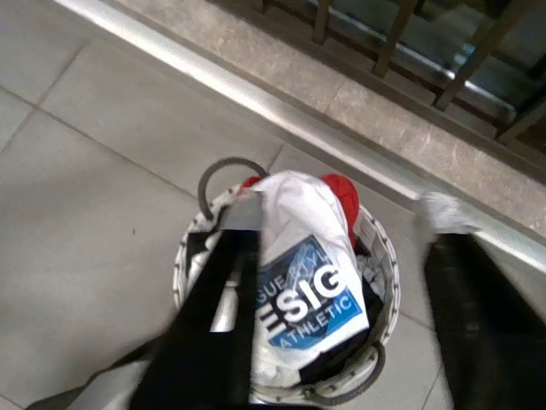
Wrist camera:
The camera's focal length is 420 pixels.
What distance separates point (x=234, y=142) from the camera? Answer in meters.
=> Depth: 1.077 meters.
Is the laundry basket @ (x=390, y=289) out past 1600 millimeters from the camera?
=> no
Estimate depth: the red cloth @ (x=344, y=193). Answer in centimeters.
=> 69.1 centimeters or so.
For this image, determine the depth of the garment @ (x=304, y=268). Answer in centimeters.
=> Roughly 58.6 centimeters from the viewpoint.
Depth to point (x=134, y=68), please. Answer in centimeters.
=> Looks like 113.2 centimeters.
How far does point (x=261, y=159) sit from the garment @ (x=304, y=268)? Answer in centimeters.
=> Best guess: 53.0 centimeters.
